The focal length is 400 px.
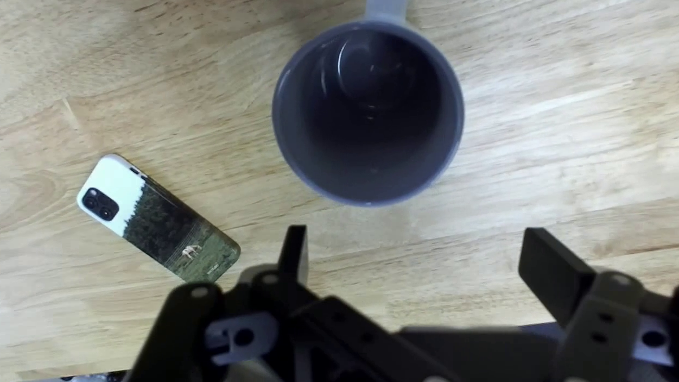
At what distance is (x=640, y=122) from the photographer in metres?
0.282

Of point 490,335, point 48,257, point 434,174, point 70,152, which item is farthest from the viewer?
point 48,257

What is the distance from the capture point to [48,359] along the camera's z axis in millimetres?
530

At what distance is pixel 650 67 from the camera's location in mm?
264

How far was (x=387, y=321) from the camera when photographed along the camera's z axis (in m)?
0.413

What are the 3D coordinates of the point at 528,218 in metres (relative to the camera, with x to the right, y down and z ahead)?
(0.158, 0.023, 0.332)

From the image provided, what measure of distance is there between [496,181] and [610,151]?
8.2cm

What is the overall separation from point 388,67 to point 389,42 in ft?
0.057

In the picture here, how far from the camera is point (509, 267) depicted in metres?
0.360

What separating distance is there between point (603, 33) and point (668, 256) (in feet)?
0.668

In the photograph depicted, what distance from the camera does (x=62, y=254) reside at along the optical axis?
424mm

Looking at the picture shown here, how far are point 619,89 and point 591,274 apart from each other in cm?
21.2

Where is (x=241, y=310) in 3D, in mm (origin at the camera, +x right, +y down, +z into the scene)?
(-27, 34, 112)

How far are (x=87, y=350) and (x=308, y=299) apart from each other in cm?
53.9

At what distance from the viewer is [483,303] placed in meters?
0.385

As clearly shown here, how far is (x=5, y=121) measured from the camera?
0.351 m

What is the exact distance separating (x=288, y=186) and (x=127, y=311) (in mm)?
270

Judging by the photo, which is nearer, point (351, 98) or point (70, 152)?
point (351, 98)

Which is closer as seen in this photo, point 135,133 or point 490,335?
point 490,335

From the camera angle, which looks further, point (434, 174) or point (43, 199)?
point (43, 199)

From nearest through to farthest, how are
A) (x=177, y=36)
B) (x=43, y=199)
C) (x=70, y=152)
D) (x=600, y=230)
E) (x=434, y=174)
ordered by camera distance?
1. (x=434, y=174)
2. (x=177, y=36)
3. (x=600, y=230)
4. (x=70, y=152)
5. (x=43, y=199)

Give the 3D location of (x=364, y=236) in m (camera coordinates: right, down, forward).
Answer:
(0.023, 0.042, 0.362)

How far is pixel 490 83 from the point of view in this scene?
28.2 centimetres
